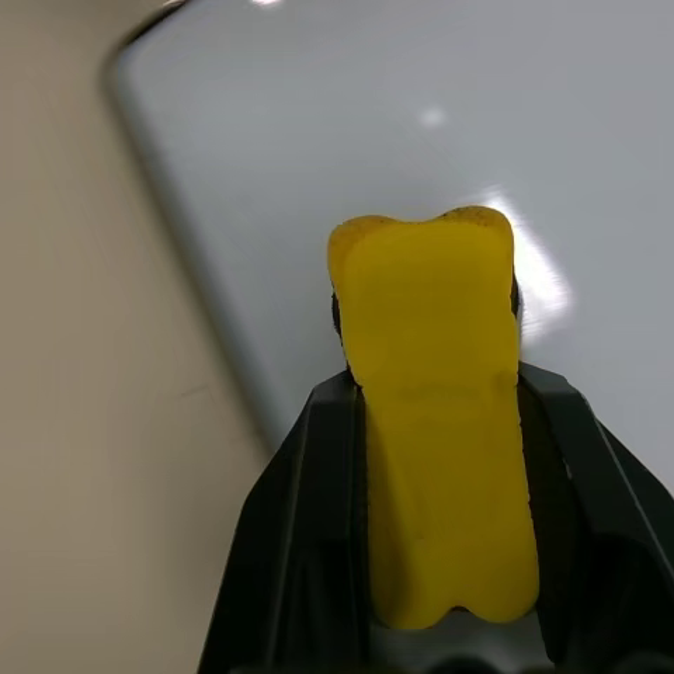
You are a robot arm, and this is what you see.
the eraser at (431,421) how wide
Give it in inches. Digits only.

0.9

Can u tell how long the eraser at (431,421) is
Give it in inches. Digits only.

2.3

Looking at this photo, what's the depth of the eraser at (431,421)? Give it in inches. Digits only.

3.2

